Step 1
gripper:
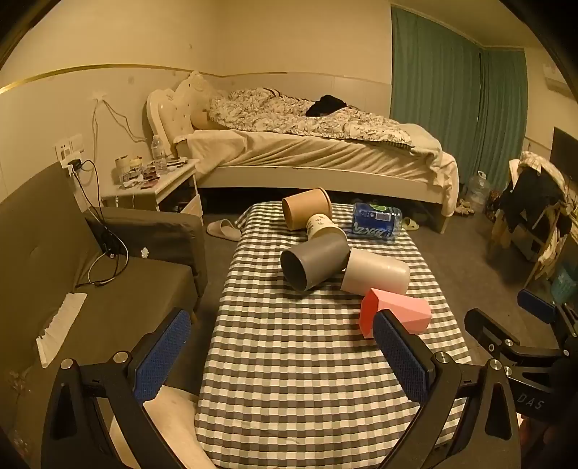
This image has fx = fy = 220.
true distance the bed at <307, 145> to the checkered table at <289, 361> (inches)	47.7
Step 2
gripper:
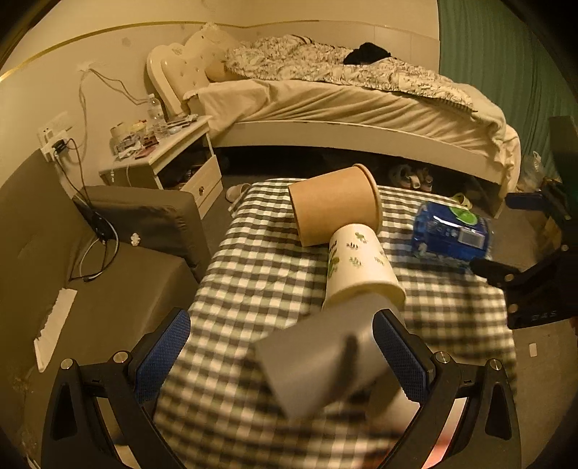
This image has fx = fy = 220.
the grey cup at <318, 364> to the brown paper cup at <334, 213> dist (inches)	5.7
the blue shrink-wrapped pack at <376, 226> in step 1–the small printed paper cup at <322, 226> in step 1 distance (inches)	5.8
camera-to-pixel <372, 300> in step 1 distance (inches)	10.6
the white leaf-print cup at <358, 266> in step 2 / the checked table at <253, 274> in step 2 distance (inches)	4.8
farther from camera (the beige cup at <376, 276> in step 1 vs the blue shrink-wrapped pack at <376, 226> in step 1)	blue shrink-wrapped pack
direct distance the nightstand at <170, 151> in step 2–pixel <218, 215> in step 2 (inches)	17.3
